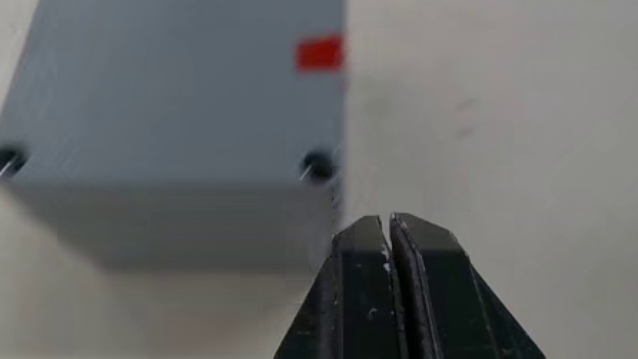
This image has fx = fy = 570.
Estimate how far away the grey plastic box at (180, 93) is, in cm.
12.1
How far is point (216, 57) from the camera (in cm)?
12.4
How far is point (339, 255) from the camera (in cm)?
7.5
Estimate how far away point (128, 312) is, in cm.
15.1
